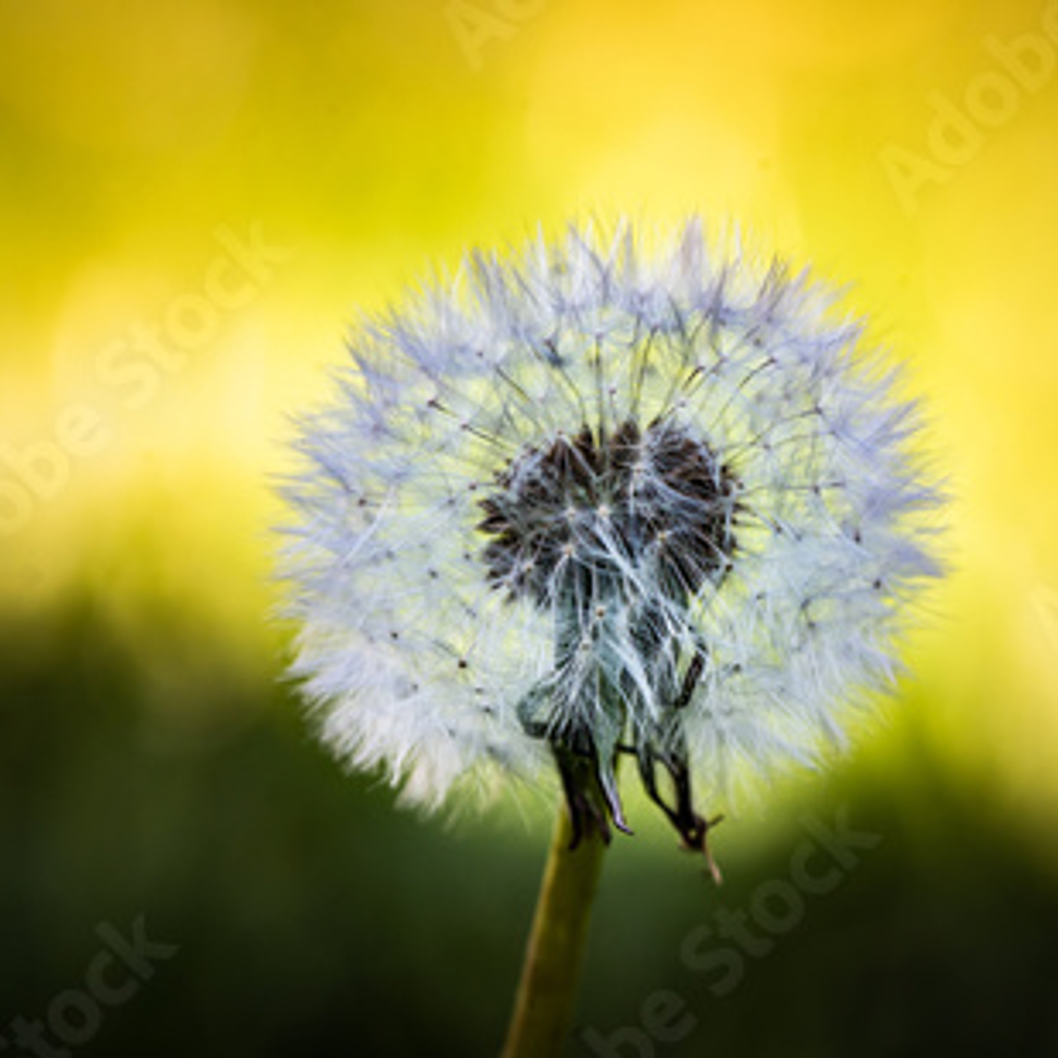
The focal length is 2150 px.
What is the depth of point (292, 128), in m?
0.205
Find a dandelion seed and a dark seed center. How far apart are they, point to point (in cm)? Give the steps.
Dandelion seed: pixel (604, 525), depth ≈ 13.8 cm
Dark seed center: pixel (611, 515), depth ≈ 13.9 cm
Difference in the image plane ≈ 0.1 cm
Depth difference = 13.9 − 13.8 = 0.1 cm
Straight-line distance = √(difference in the image plane² + depth difference²) = √(0.1² + 0.1²) = 0.1 cm
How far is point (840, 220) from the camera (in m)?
0.202
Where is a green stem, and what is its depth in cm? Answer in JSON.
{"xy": [546, 980], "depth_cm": 14.4}
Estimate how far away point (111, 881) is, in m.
0.199
